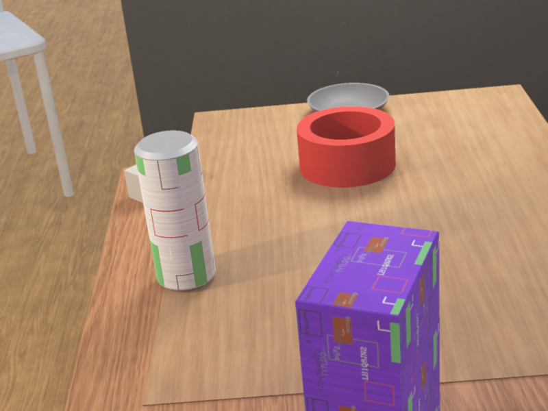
Q1. Say which is more distant from the camera: the spot at (432, 349) or the bowl at (349, 96).
A1. the bowl at (349, 96)

Q2. how far is it the bowl at (349, 96) to the can at (175, 209)
A2. ~45.1cm

Q3. Report the depth value at the can at (175, 209).
A3. ~75.7cm

Q4. The spot at (172, 91) is how far from the camera?
A4. ~130.5cm

Q5. Nearer to camera: the spot at (466, 215), or the spot at (337, 368)?
A5. the spot at (337, 368)

